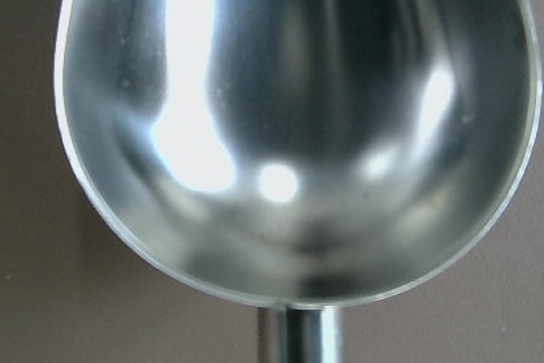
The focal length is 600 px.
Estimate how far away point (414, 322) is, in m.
0.180
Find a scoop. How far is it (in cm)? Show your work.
Pixel: (299, 73)
Edge pixels: (74, 171), (522, 171)
Apparent size = 522 - 74 = 448 px
True size ≈ 10.7 cm
Depth = focal length · true size / apparent size = 600 · 10.7 / 448 = 14.3 cm
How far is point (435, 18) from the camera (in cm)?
14.5
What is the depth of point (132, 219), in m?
0.131
